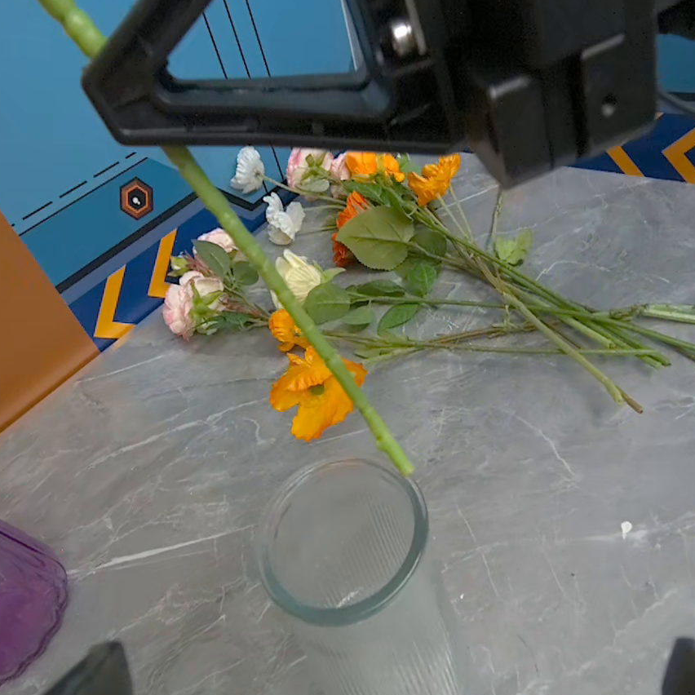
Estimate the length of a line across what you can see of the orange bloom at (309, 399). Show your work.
Real span ≈ 4.7 cm
Edges: (287, 369), (329, 426)
Span in pixels = √((329 − 287)² + (426 − 369)²) = 71 px
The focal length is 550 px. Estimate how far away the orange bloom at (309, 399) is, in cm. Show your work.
Depth = focal length × real span ÷ span in pixels = 550 × 4.7 ÷ 71 = 36.4 cm
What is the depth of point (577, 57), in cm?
9.0
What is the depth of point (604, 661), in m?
0.341
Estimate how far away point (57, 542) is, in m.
0.478
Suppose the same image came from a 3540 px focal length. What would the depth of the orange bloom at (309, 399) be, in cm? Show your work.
Depth = focal length × real span ÷ span in pixels = 3540 × 4.7 ÷ 71 = 234.3 cm
